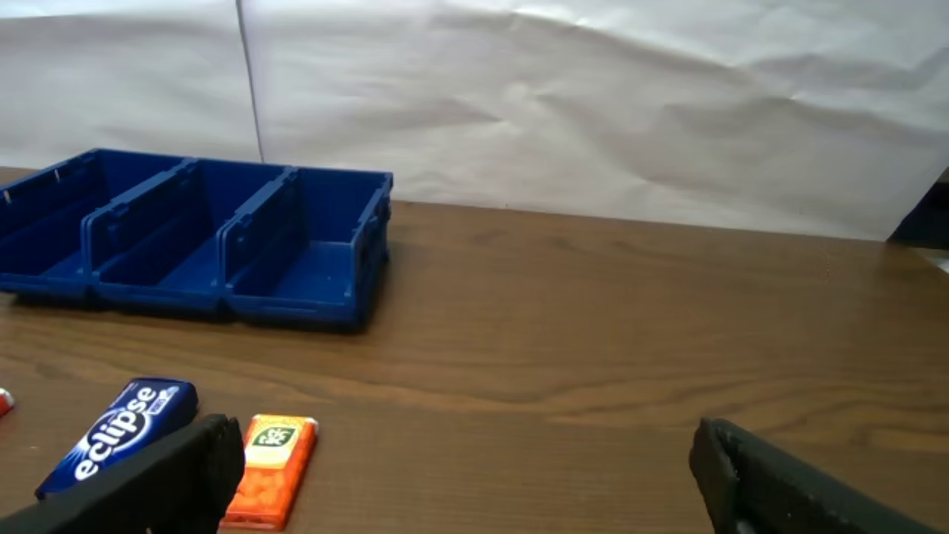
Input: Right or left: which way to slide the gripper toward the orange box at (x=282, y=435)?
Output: left
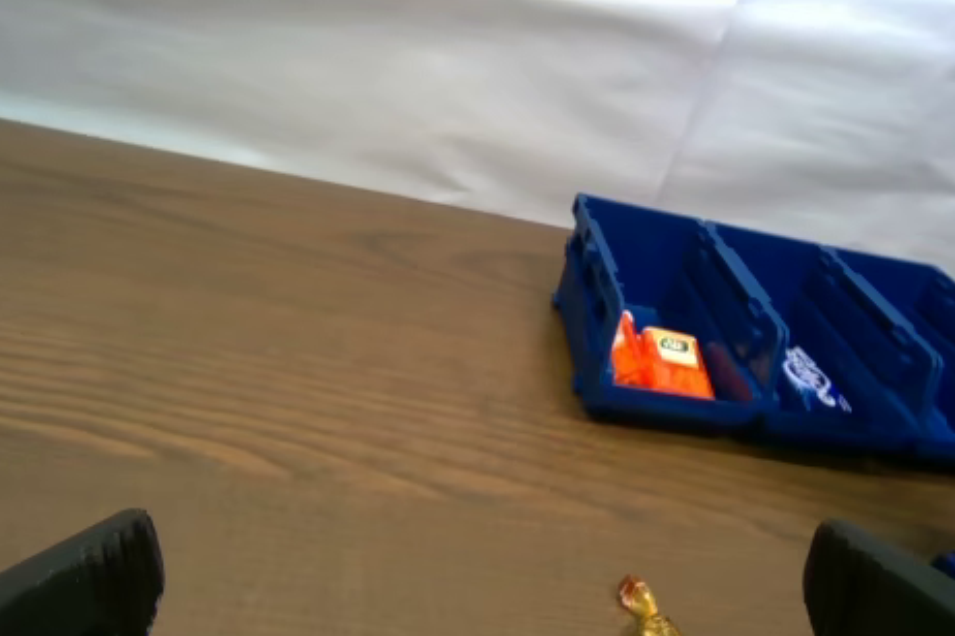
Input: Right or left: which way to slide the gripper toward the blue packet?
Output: right
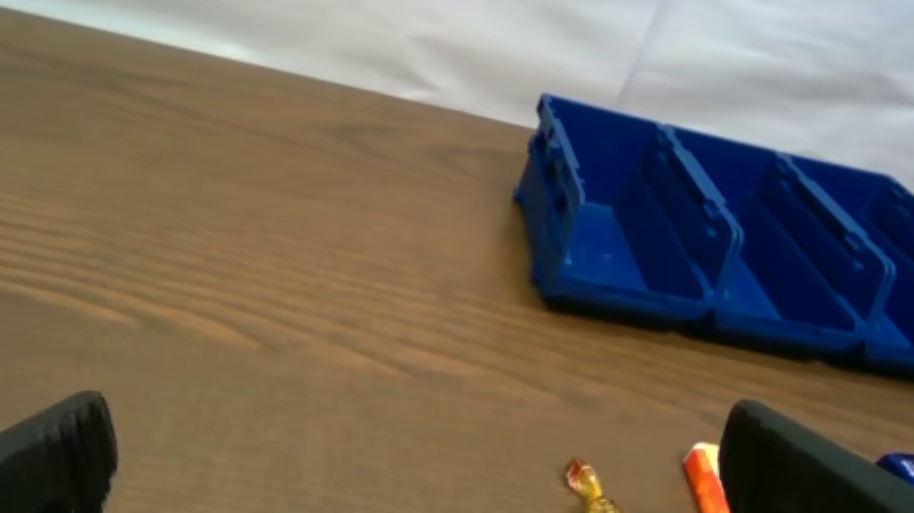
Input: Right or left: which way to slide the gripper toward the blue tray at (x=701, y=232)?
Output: right
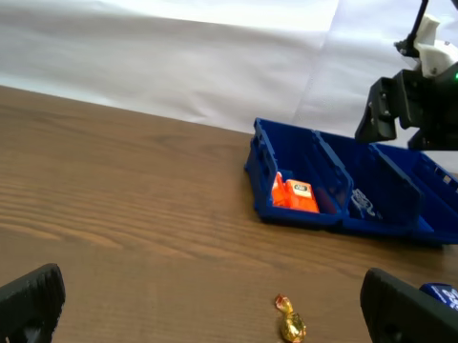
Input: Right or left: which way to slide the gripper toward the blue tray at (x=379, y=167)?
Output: right
